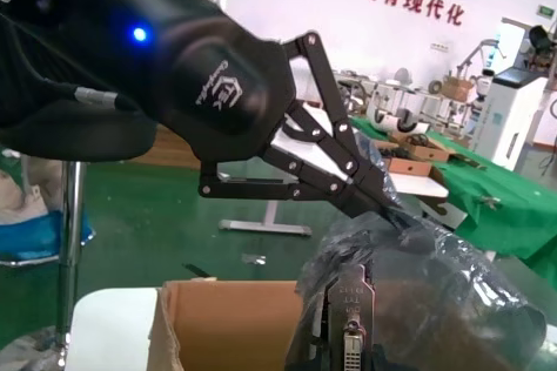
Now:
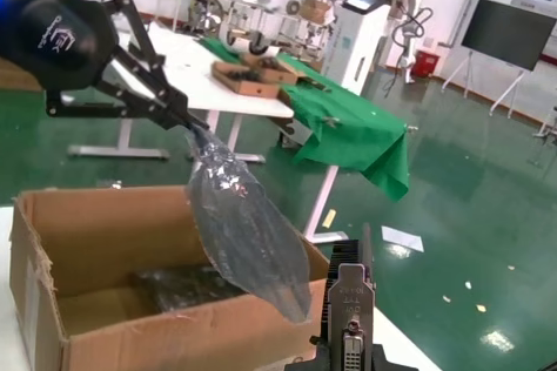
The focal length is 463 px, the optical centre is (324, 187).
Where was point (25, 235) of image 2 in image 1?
[164, 338]
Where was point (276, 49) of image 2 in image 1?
[425, 126]
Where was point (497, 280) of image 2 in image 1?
out of view
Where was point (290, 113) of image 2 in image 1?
[444, 192]
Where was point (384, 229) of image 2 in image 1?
[550, 328]
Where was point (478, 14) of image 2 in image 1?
out of view
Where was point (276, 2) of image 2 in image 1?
[418, 83]
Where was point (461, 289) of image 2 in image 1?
out of view
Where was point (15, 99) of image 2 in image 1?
[181, 175]
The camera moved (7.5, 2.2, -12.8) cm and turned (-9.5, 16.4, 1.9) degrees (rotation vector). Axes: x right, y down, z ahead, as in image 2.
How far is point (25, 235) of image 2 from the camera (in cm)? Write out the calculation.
Match in image 1: (164, 338)
Lens distortion: small
Corrected for the turn = (164, 338) rotated by (9.5, -16.4, -1.9) degrees = (11, 281)
Parallax in y = 281 - 235 = 46 px
Pixels from centre = 281 - 187 = 94 px
Depth = (focal length · move down - pixels from centre · move ahead) / parallax = (463 · 2.2 - 94 · (-12.8)) / 46 = (1018.6 - (-1203.2)) / 46 = 2221.8 / 46 = 48.3 cm
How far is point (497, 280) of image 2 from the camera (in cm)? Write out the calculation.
Match in image 1: out of view, so can't triangulate
Estimated depth ≈ 265.4 cm
